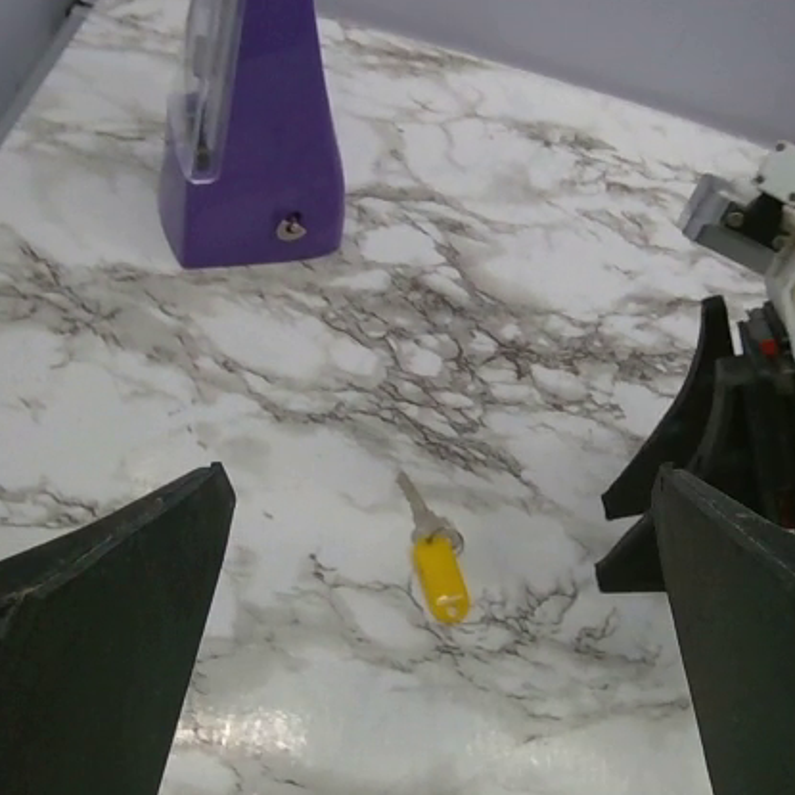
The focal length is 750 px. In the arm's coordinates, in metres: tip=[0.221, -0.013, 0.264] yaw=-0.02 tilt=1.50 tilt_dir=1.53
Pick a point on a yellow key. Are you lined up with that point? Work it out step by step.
Yellow key: pixel (435, 558)
Where the gripper would land, going straight down: (321, 738)
Error right in the image ≈ 0.050 m
Error up in the image ≈ 0.092 m
Image right, in the arm's axes = (cos(yaw), sin(yaw)) = (cos(-0.02), sin(-0.02)) = (1.000, -0.020)
Image up, in the arm's axes = (-sin(yaw), cos(yaw)) = (0.020, 1.000)
Move = error right * image right + error up * image up = 0.050 * (1.000, -0.020) + 0.092 * (0.020, 1.000) = (0.052, 0.091) m
Goal = tip + move = (0.221, -0.013) + (0.052, 0.091) = (0.273, 0.078) m
Length of the move = sqrt(0.052^2 + 0.091^2) = 0.105 m
Lined up (within 0.02 m)? 0.105 >= 0.02, so no
